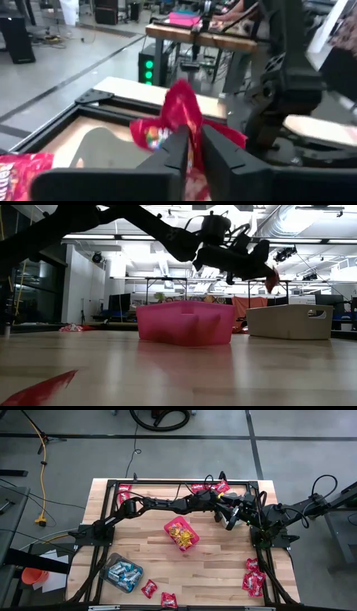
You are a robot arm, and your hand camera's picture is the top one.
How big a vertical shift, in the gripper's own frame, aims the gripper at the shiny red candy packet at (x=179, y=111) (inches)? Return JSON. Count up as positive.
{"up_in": 0.5}
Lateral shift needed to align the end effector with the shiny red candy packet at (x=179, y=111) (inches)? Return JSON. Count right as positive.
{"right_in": -0.4}
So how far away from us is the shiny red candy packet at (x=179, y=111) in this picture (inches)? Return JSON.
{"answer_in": 4.3}
